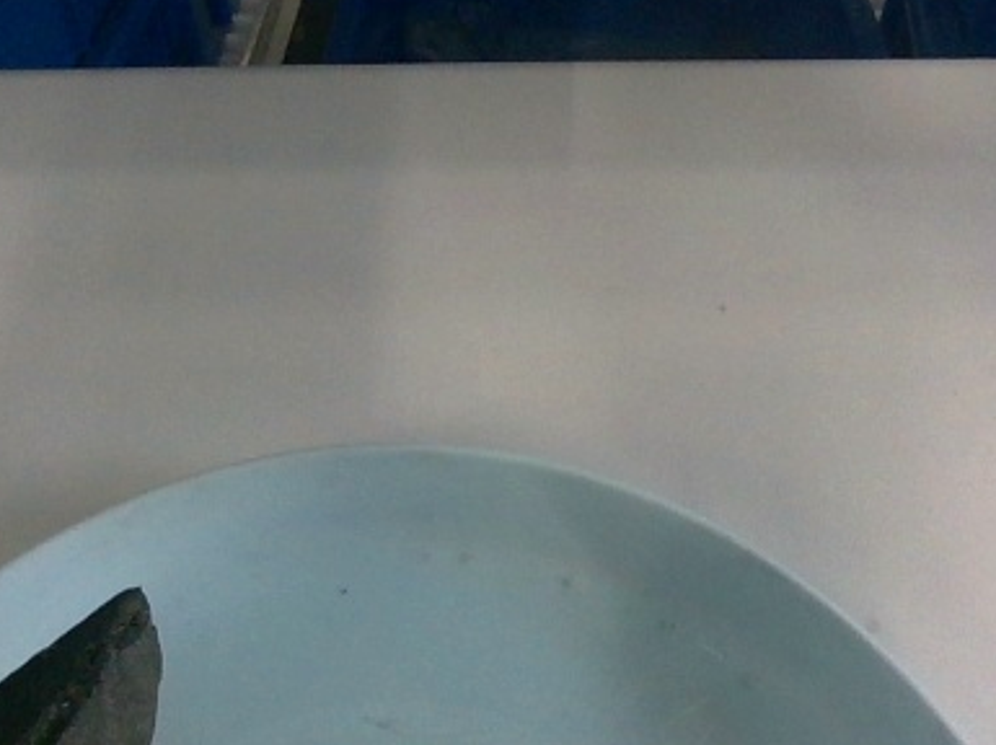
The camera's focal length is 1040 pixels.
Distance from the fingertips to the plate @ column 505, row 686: 6.3 centimetres.
